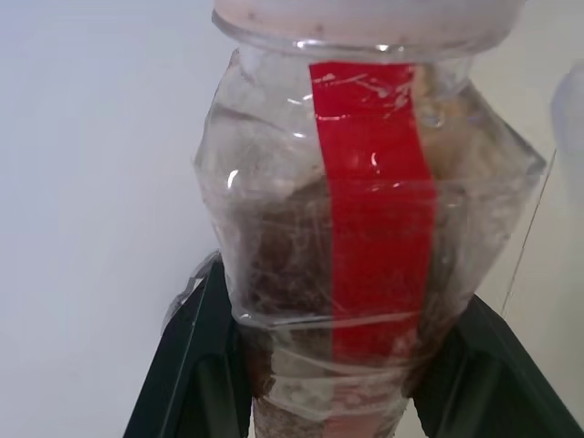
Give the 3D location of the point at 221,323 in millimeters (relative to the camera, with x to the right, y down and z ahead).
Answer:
(-13, 18, 63)

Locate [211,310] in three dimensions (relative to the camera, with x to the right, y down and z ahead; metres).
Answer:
(-0.015, 0.016, 0.065)

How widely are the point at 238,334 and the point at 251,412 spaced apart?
2.2 centimetres

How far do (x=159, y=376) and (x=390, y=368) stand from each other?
0.128 feet

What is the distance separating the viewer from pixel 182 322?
0.064 meters

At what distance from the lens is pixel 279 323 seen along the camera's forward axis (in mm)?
60

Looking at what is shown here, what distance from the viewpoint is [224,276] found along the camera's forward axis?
68 mm

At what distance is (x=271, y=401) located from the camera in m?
0.071

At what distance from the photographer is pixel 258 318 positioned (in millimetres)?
62

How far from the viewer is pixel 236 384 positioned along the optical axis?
0.209 ft

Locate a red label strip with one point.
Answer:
(374, 201)

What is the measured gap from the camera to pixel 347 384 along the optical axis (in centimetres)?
6.4

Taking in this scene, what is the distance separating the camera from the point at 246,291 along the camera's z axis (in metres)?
0.062
